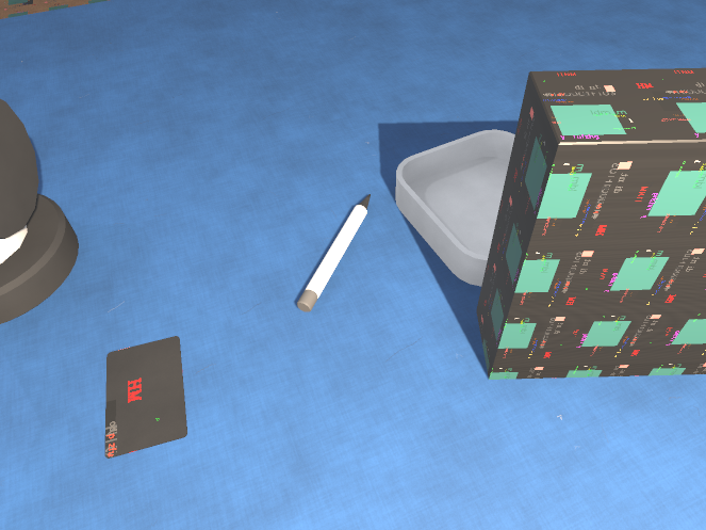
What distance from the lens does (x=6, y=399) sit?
0.403 m

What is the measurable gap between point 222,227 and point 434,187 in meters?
0.207

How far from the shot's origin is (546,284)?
1.025 feet

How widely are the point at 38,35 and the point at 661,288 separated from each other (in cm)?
83.8

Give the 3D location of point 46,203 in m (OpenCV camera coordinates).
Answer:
(-0.268, -0.054, 0.489)

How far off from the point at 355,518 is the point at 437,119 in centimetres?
43.2

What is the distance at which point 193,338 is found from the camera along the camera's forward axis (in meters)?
0.431

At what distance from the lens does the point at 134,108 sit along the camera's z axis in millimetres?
648

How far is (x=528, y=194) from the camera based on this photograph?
0.286m

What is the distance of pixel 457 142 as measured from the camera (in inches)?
20.91

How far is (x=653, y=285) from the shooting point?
313 mm

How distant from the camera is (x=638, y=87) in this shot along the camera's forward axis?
0.872 feet

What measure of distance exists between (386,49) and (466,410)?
517 mm

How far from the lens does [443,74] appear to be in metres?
0.677

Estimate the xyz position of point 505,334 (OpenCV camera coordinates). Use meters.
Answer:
(0.099, 0.045, 0.351)

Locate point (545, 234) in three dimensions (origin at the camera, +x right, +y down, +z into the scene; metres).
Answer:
(0.101, -0.016, 0.281)

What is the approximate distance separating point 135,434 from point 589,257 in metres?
0.314
